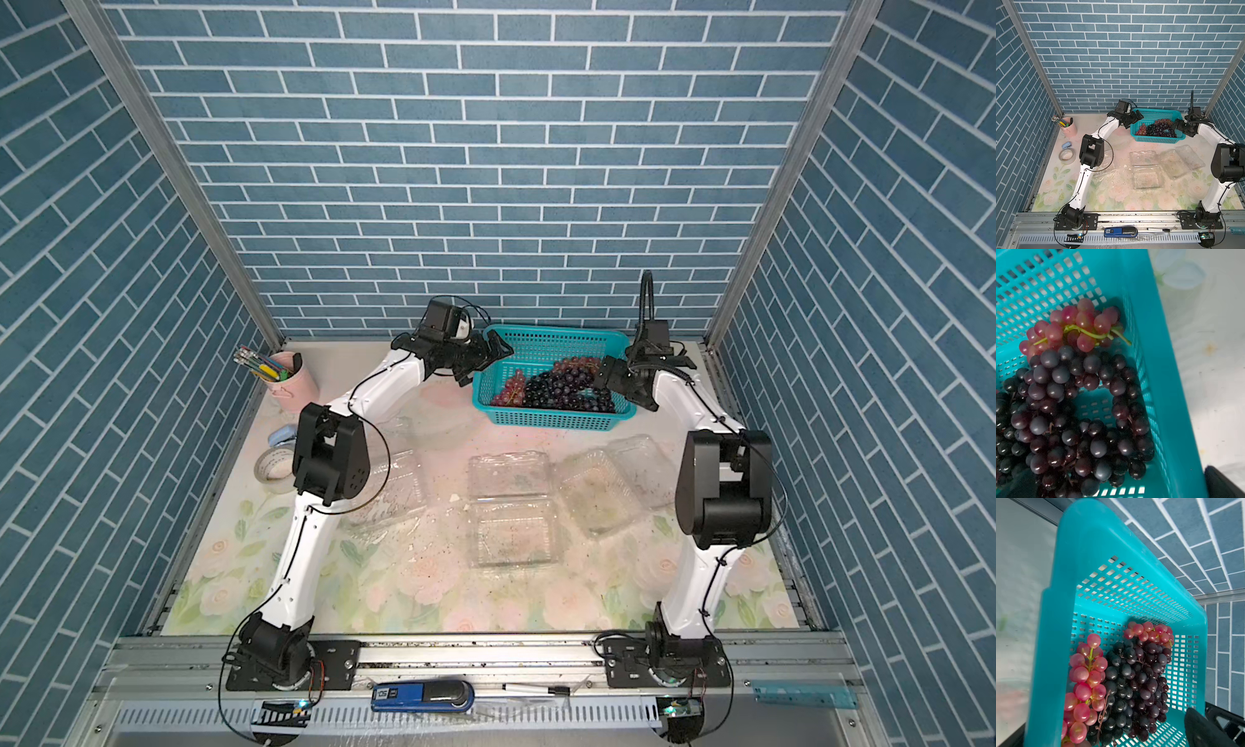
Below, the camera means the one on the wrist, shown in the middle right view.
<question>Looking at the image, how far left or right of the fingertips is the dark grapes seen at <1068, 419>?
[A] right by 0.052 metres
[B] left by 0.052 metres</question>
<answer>[B] left by 0.052 metres</answer>
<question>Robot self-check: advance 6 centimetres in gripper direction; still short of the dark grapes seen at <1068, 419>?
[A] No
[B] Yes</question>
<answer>[B] Yes</answer>
